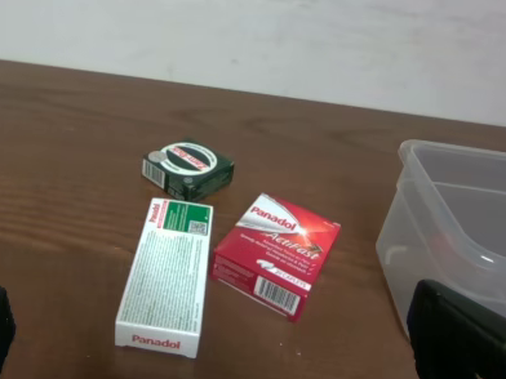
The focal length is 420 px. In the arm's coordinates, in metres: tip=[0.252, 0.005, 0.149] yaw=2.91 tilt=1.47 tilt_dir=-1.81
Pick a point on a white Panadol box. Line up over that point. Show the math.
White Panadol box: pixel (168, 275)
Going straight down, the gripper lands: below the image
Error right in the image ≈ -0.003 m
Error up in the image ≈ 0.131 m
Image right, in the arm's axes = (cos(yaw), sin(yaw)) = (cos(2.91), sin(2.91)) = (-0.973, 0.230)
Image up, in the arm's axes = (-sin(yaw), cos(yaw)) = (-0.230, -0.973)
Move = error right · image right + error up · image up = -0.003 · (-0.973, 0.230) + 0.131 · (-0.230, -0.973) = (-0.027, -0.128) m
Target = tip + move = (0.252, 0.005) + (-0.027, -0.128) = (0.225, -0.123) m
Length of the move = √((-0.027)² + (-0.128)²) = 0.131 m
Lined up before the move (within 0.02 m)? 0.131 ≥ 0.02, so no
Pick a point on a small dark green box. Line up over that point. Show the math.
Small dark green box: pixel (191, 165)
Going straight down, the gripper lands: below the image
Error right in the image ≈ 0.008 m
Error up in the image ≈ 0.262 m
Image right, in the arm's axes = (cos(yaw), sin(yaw)) = (cos(2.91), sin(2.91)) = (-0.973, 0.230)
Image up, in the arm's axes = (-sin(yaw), cos(yaw)) = (-0.230, -0.973)
Move = error right · image right + error up · image up = 0.008 · (-0.973, 0.230) + 0.262 · (-0.230, -0.973) = (-0.068, -0.253) m
Target = tip + move = (0.252, 0.005) + (-0.068, -0.253) = (0.184, -0.248) m
Length of the move = √((-0.068)² + (-0.253)²) = 0.262 m
Lined up before the move (within 0.02 m)? 0.262 ≥ 0.02, so no
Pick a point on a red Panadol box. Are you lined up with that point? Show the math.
Red Panadol box: pixel (275, 254)
Going straight down, the gripper lands: below the image
Error right in the image ≈ 0.071 m
Error up in the image ≈ 0.155 m
Image right, in the arm's axes = (cos(yaw), sin(yaw)) = (cos(2.91), sin(2.91)) = (-0.973, 0.230)
Image up, in the arm's axes = (-sin(yaw), cos(yaw)) = (-0.230, -0.973)
Move = error right · image right + error up · image up = 0.071 · (-0.973, 0.230) + 0.155 · (-0.230, -0.973) = (-0.105, -0.134) m
Target = tip + move = (0.252, 0.005) + (-0.105, -0.134) = (0.147, -0.129) m
Length of the move = √((-0.105)² + (-0.134)²) = 0.170 m
Lined up (within 0.02 m)? 0.170 ≥ 0.02, so no
